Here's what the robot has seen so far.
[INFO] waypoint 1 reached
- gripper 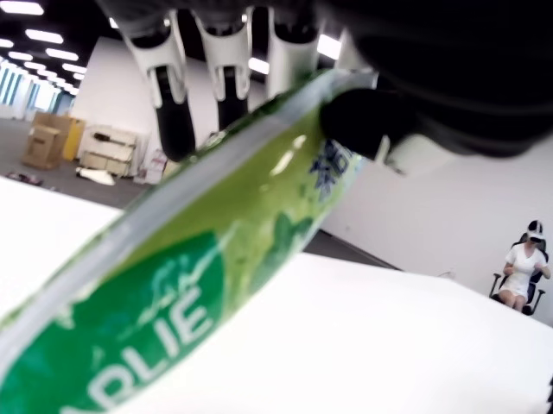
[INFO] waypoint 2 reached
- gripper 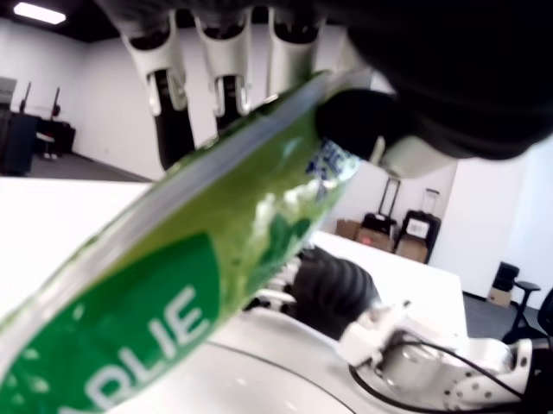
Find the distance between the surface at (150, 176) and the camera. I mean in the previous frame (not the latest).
about 527 centimeters

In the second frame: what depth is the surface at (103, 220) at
about 53 centimeters

